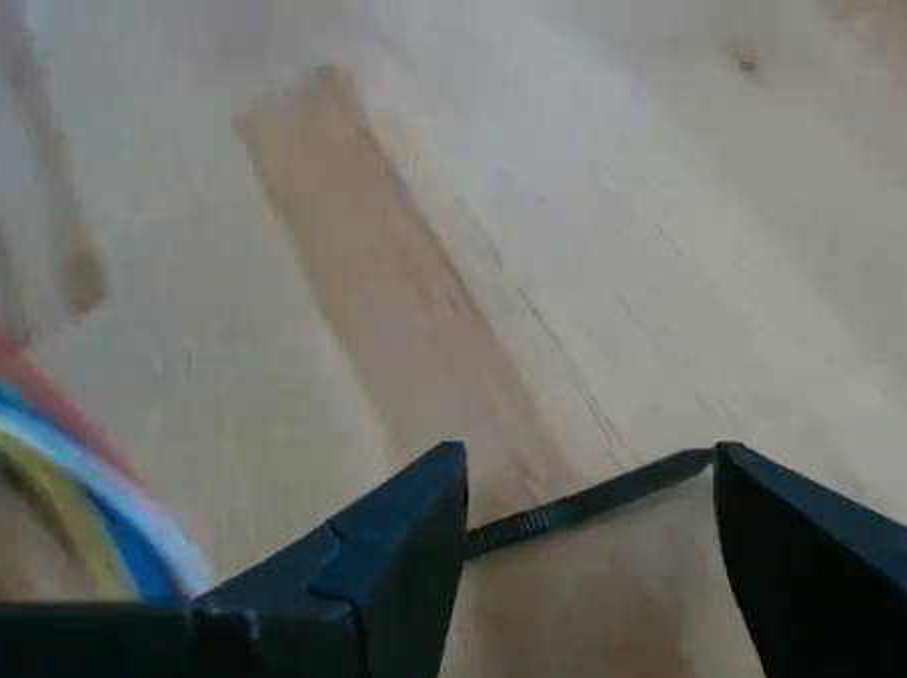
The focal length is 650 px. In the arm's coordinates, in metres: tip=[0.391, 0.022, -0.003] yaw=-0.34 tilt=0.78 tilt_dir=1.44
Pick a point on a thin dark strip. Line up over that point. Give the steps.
Thin dark strip: at (585, 501)
Spot straight below the gripper: (604, 483)
Error right in the picture ≈ -0.003 m
Error up in the picture ≈ -0.003 m
Picture right, in the arm's axes = (cos(yaw), sin(yaw)) = (cos(-0.34), sin(-0.34)) = (0.943, -0.333)
Picture up, in the arm's axes = (-sin(yaw), cos(yaw)) = (0.333, 0.943)
Move = error right × picture right + error up × picture up = -0.003 × (0.943, -0.333) + (-0.003) × (0.333, 0.943) = (-0.004, -0.002) m
New position = tip + move = (0.391, 0.022) + (-0.004, -0.002) = (0.387, 0.020) m
Distance to move = √((-0.004)² + (-0.002)²) = 0.004 m
Lined up before the move (within 0.02 m)? 0.004 < 0.02, so yes
